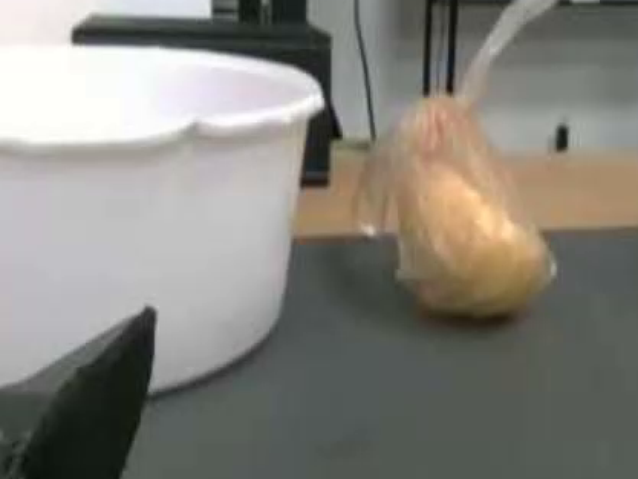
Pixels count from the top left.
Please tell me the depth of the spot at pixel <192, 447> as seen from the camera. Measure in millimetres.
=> approx. 293 mm
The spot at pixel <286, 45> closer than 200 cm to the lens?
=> yep
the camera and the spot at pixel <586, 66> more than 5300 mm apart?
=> nope
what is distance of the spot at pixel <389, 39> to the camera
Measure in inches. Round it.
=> approx. 120 in
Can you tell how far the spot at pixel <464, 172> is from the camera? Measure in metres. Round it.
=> approx. 0.39 m
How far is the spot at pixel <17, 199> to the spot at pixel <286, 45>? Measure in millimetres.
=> approx. 367 mm
